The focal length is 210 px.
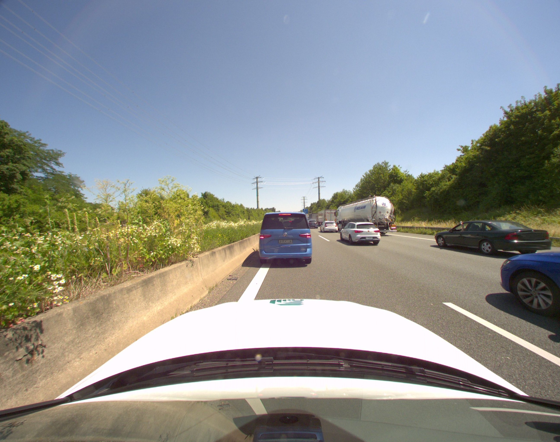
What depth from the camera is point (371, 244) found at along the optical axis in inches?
517

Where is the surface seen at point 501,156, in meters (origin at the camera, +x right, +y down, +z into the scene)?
(21.19, -6.06, 20.45)

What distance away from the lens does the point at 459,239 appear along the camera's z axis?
1001 centimetres

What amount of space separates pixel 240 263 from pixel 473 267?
291 inches

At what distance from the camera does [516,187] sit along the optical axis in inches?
761

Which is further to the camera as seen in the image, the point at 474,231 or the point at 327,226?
the point at 327,226

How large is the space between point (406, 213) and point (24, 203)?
162 ft

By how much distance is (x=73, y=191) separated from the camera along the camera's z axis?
45.9 m

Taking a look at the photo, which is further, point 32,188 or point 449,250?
point 32,188

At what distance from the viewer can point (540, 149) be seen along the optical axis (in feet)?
58.3

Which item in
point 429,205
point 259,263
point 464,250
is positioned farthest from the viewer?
point 429,205

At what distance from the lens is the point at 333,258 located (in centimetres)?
851

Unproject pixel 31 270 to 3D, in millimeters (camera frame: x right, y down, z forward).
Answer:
(-2163, 426, 1797)

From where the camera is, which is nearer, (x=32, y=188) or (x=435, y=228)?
(x=435, y=228)

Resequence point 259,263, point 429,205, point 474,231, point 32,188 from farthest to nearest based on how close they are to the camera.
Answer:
point 32,188 → point 429,205 → point 474,231 → point 259,263

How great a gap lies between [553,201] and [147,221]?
49307mm

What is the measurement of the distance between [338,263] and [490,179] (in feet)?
79.8

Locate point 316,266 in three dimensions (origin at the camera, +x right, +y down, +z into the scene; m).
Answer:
(1.09, 1.55, 7.04)

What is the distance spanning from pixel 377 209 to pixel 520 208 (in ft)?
39.8

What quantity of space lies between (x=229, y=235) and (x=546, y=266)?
7.15 metres

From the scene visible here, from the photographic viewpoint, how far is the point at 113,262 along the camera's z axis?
10.3ft

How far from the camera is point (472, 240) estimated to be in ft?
30.5

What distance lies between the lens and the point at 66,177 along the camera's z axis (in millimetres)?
43408
